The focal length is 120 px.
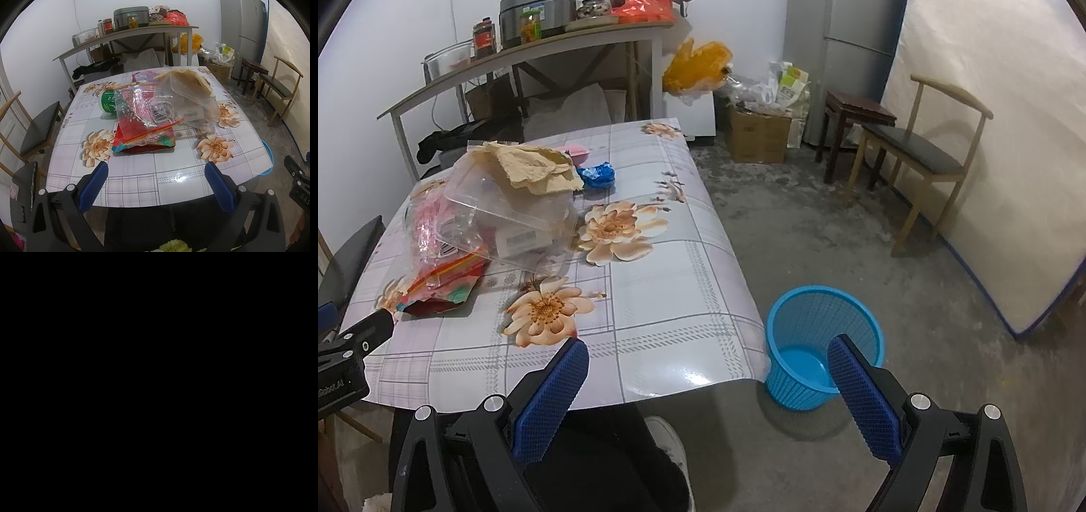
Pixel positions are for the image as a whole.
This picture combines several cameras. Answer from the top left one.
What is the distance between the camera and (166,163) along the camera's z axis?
0.221 m

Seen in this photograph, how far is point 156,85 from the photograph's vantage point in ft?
0.816

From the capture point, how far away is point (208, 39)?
143.7 centimetres

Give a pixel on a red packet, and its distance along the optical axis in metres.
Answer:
(147, 141), 0.224 metres

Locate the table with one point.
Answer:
[135, 186]

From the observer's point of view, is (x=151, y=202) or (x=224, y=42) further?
(x=224, y=42)

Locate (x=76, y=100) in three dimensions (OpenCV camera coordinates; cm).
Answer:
(-34.6, -13.1, 43.0)

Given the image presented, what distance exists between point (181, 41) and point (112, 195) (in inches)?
73.87

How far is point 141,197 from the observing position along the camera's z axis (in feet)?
0.601

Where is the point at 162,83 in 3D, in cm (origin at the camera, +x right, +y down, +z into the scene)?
(1.6, -10.0, 24.0)

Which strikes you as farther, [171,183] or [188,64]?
[188,64]

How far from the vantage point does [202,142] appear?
0.780ft

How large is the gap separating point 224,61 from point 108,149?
168.8cm

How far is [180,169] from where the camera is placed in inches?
8.24

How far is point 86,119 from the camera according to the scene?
0.336 metres

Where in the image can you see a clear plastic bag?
(139, 110)

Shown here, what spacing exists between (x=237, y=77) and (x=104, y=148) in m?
1.846

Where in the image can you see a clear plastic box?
(190, 98)

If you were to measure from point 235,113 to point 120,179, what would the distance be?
327 millimetres

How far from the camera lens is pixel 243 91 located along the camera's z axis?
1.113 meters

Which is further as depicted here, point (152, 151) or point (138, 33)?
point (138, 33)

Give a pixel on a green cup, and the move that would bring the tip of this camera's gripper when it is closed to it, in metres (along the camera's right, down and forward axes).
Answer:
(107, 102), offset (-0.127, -0.109, 0.167)
